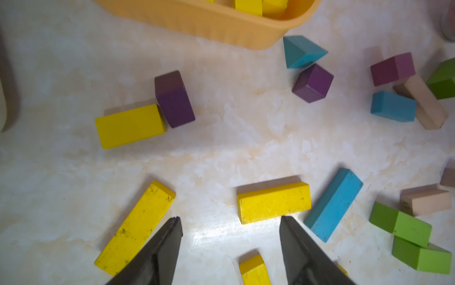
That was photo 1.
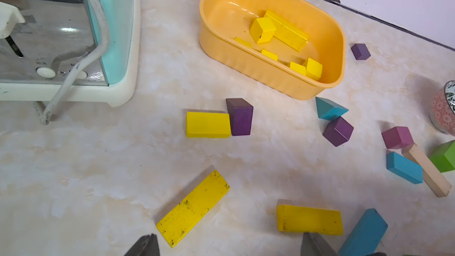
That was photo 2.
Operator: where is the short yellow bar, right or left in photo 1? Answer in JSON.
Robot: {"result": "left"}
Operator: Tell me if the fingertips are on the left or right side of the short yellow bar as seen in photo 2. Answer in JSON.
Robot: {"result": "left"}
